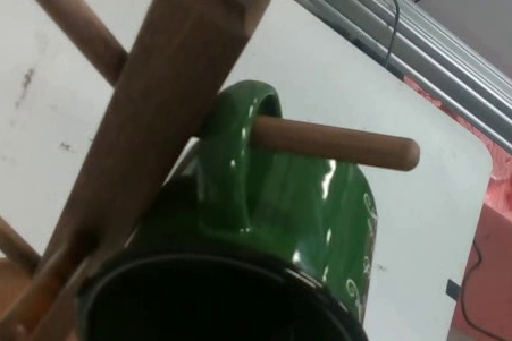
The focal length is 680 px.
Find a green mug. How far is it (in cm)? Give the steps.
Pixel: (261, 280)
Endpoints: (130, 241), (371, 250)
Apparent size = √((371 - 130)² + (250 - 241)²) = 241 px
Physical size ≈ 7.8 cm
Depth = focal length · physical size / apparent size = 680 · 7.8 / 241 = 22.0 cm
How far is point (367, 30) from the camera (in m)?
0.909
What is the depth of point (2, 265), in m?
0.408
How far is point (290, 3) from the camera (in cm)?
69.5
